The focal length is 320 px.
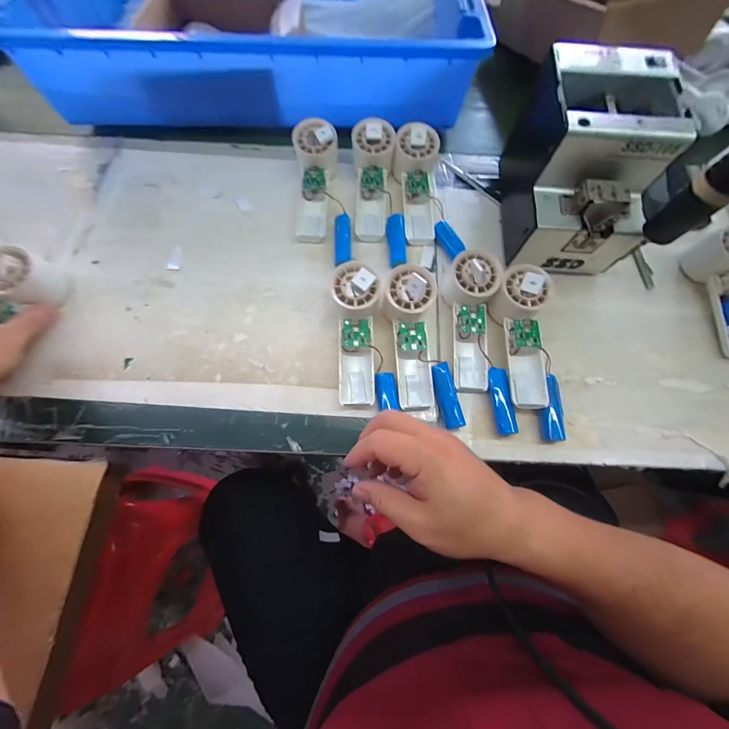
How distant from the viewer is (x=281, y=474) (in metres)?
0.490

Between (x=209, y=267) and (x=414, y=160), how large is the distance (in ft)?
0.999

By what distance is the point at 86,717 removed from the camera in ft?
2.683

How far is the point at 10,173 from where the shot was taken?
44.7cm

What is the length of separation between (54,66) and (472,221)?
56.4cm

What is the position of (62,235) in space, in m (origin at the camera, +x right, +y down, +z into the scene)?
(-0.393, -0.168, 0.417)

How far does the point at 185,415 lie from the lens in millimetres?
359

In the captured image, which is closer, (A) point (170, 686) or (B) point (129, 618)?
(B) point (129, 618)

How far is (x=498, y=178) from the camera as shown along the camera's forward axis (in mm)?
460

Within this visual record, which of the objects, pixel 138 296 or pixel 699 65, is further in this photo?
pixel 699 65

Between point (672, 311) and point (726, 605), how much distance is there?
0.326 meters

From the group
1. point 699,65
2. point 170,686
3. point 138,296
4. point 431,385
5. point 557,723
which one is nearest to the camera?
point 557,723

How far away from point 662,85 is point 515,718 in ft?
1.886

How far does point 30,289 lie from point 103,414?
0.165 metres

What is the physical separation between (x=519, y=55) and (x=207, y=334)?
0.690 meters

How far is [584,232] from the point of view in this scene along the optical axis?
0.349m

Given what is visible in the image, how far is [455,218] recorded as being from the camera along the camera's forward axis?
454mm

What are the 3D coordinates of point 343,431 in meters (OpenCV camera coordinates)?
(-0.023, 0.074, 0.354)

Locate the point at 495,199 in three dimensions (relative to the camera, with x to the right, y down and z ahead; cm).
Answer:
(18.6, -23.3, 45.3)

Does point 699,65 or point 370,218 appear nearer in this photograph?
point 370,218

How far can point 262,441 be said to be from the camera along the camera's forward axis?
0.349 m

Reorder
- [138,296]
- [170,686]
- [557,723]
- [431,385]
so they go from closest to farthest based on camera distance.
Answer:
1. [557,723]
2. [431,385]
3. [138,296]
4. [170,686]

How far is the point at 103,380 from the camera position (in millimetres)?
362
